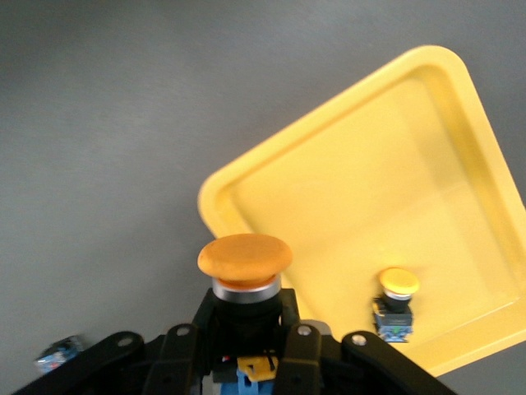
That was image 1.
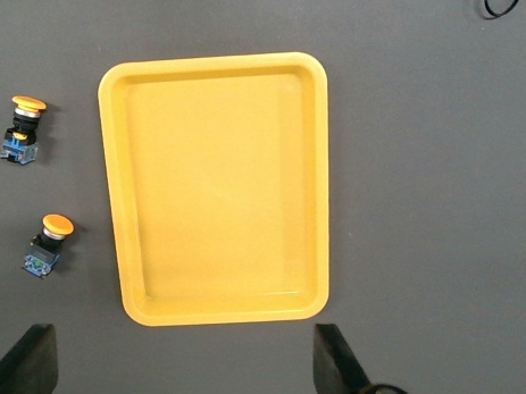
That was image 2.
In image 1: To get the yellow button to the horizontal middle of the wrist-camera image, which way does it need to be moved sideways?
left
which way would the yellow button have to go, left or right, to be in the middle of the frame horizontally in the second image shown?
right
